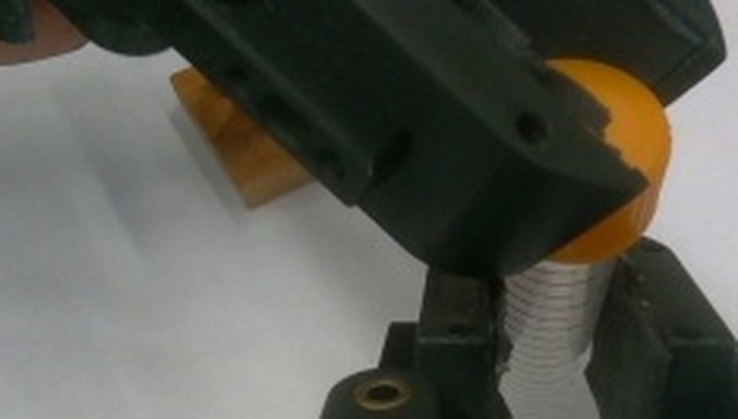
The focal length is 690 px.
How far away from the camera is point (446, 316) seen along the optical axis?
0.258ft

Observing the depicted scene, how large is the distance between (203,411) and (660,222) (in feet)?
0.557

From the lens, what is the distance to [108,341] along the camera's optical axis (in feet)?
0.763

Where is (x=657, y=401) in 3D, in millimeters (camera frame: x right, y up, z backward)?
(32, -21, -71)

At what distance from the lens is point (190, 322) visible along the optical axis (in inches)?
9.22

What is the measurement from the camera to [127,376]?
0.224 m

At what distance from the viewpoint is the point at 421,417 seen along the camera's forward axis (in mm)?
67

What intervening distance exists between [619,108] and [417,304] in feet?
0.551

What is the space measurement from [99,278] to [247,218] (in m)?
0.052

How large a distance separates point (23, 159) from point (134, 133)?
4.0 centimetres

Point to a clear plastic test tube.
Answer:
(547,326)

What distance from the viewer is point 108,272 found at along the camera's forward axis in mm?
249

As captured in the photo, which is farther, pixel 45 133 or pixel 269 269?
pixel 45 133

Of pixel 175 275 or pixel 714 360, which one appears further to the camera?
pixel 175 275

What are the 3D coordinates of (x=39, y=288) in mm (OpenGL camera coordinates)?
(-109, -27, -248)

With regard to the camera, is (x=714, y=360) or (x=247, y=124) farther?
(x=247, y=124)

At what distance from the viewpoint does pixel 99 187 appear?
0.899ft

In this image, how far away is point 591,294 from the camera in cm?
8.4
